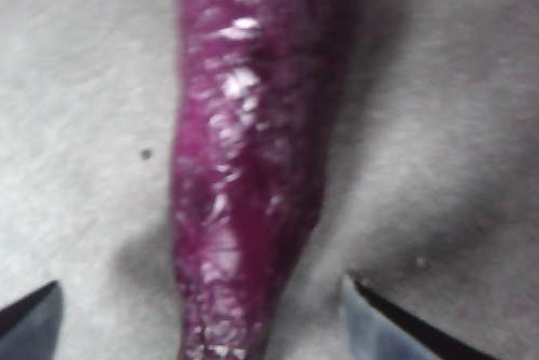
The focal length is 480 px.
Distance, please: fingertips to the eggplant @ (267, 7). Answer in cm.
about 7.4 cm

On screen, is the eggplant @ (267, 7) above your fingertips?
yes

